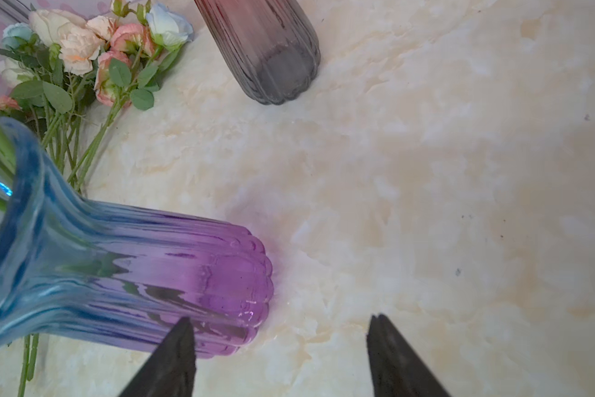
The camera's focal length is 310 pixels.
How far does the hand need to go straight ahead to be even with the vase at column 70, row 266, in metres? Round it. 0.04 m.
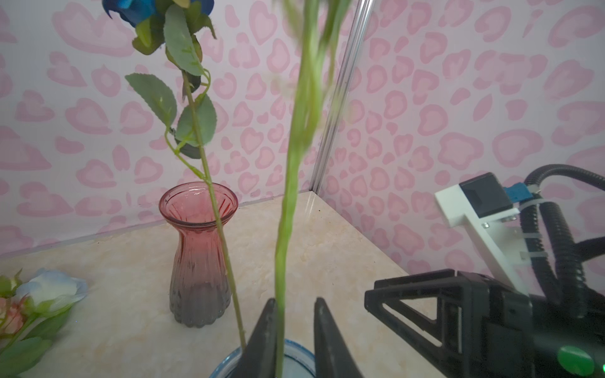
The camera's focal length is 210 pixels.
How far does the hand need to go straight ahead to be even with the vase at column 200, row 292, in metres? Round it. 0.16 m.
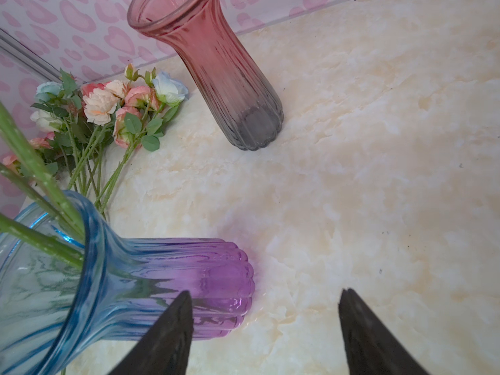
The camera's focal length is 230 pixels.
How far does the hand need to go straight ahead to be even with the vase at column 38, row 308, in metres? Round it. 0.03 m.
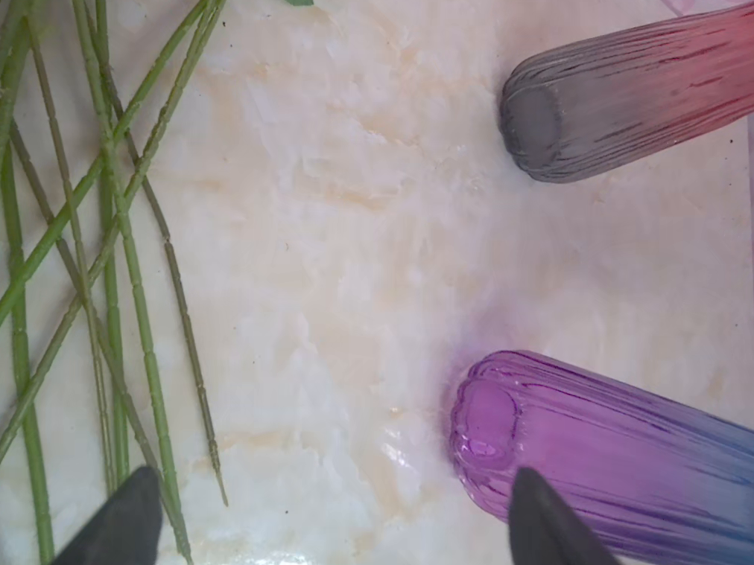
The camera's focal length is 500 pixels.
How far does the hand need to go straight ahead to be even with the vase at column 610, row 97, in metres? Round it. 0.28 m.
